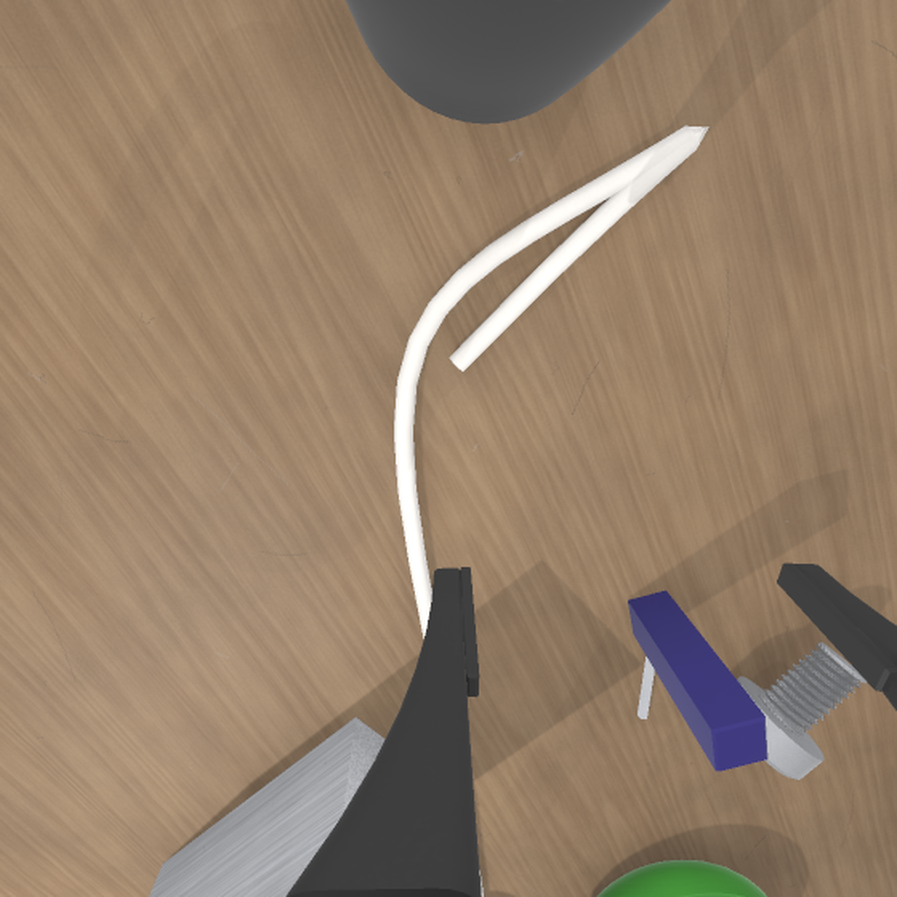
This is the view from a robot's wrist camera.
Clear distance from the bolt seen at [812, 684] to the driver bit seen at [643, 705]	28 mm
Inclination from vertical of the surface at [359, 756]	1 degree
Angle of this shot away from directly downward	20 degrees
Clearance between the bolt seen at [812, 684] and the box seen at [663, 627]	36 mm
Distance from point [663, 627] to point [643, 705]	58 mm
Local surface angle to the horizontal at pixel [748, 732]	1 degree
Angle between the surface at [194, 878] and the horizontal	90 degrees
